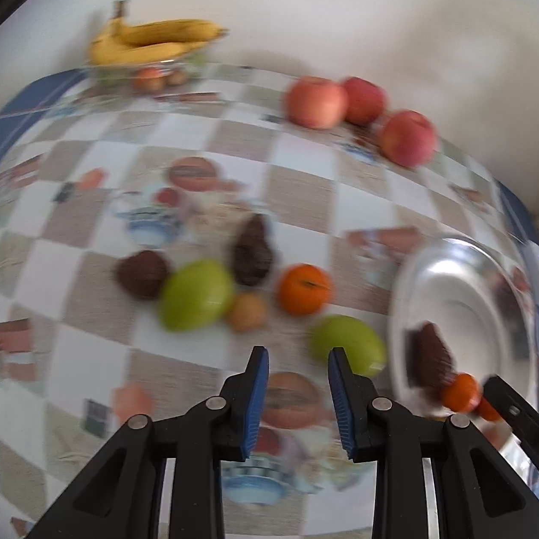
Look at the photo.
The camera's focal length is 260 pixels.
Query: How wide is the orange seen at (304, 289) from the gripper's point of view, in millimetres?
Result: 37 mm
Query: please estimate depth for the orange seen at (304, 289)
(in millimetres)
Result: 173 mm
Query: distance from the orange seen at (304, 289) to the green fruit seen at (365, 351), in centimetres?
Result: 6 cm
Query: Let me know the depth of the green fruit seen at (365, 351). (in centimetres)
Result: 16 cm
